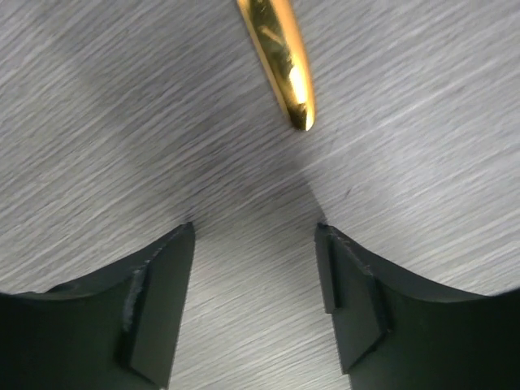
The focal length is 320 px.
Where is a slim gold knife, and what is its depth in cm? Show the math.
Location: (270, 19)
Opposite edges: (265, 68), (304, 52)
Apparent size = sqrt((304 - 265)^2 + (68 - 52)^2) = 42 px
Real size: about 1.6 cm
Distance = focal length * real size / apparent size = 320 * 1.6 / 42 = 12.2 cm
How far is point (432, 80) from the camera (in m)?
0.129
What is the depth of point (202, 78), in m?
0.128
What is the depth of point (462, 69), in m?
0.127
